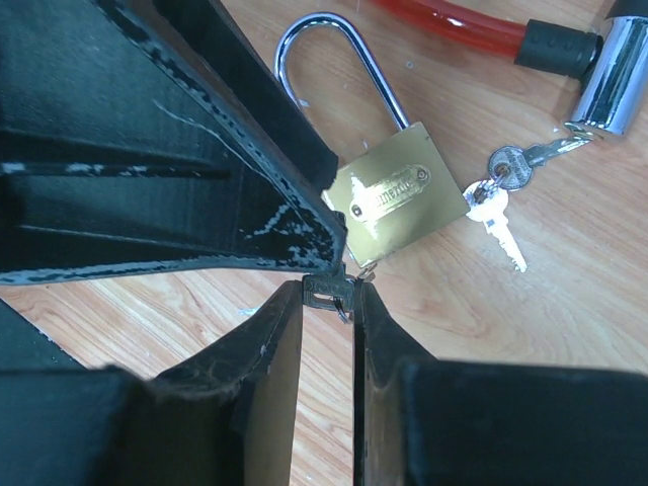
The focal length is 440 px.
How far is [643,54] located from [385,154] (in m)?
0.099

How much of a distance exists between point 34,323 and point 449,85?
0.290 m

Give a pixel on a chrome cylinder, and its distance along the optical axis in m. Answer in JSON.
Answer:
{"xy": [623, 71], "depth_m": 0.150}

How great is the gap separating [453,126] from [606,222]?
0.253 feet

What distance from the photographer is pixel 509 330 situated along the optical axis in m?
0.197

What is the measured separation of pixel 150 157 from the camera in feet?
0.281

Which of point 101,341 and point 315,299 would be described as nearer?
point 315,299

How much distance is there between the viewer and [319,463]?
0.783ft

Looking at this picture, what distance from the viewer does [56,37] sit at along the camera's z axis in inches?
2.92

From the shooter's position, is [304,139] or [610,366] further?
[610,366]

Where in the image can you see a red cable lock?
(461, 25)

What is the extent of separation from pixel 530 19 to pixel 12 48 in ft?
0.561

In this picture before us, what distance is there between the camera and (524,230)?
189 millimetres

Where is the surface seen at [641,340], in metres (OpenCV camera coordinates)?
(0.137, 0.042, 0.181)

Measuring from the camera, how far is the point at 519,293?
19.4 cm

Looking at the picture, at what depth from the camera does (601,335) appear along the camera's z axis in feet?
0.609

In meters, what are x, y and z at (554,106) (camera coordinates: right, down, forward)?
(0.097, -0.057, 0.178)

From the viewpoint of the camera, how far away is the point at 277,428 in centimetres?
7.8

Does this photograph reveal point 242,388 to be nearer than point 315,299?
Yes
